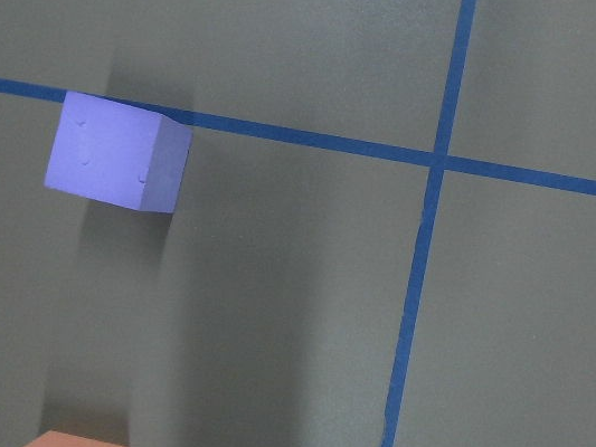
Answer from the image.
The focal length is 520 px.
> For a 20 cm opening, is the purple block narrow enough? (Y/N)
Y
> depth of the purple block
The camera sees the purple block at a depth of 30.7 cm.
